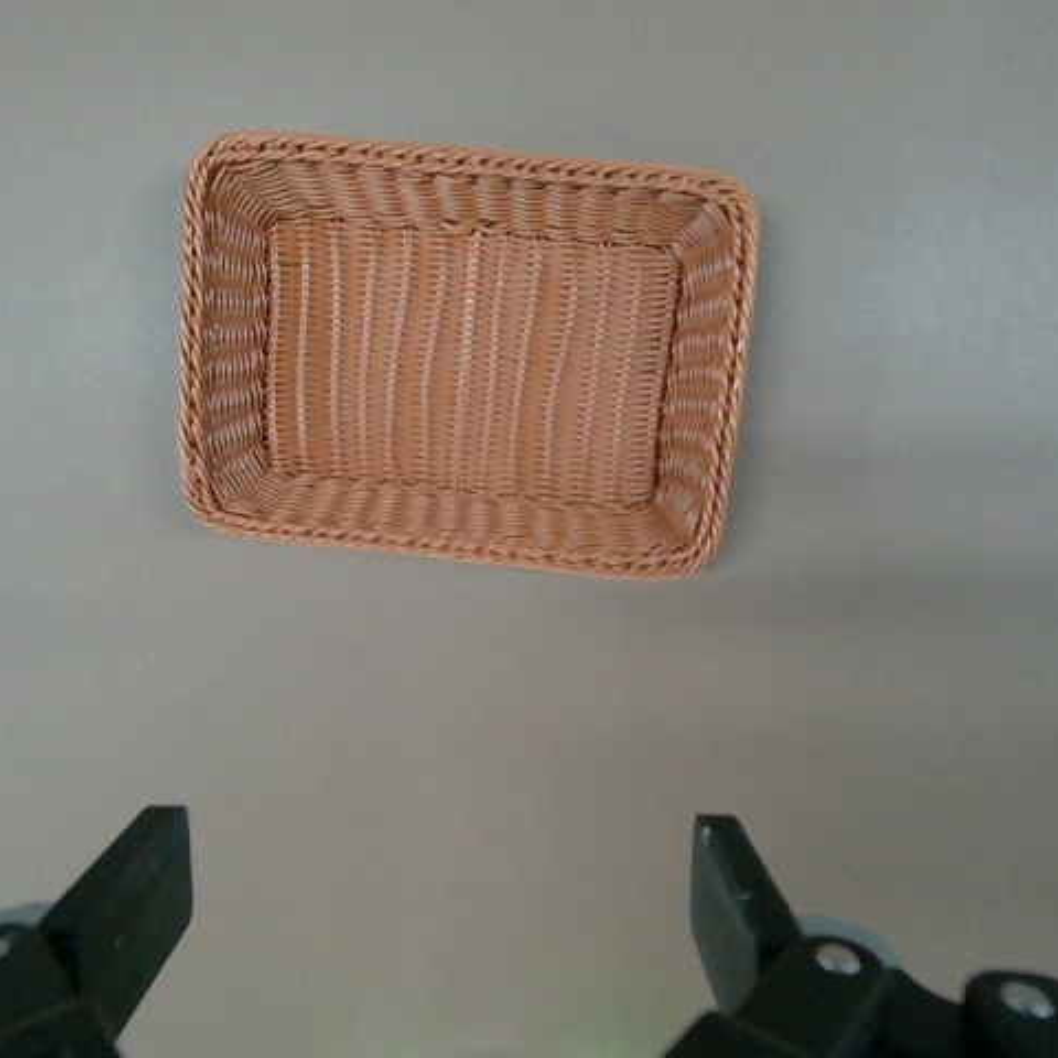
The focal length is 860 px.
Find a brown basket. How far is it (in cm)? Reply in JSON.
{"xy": [457, 353], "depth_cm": 57.6}
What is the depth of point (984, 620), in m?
0.595
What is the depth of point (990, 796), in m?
0.618
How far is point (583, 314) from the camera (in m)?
0.567
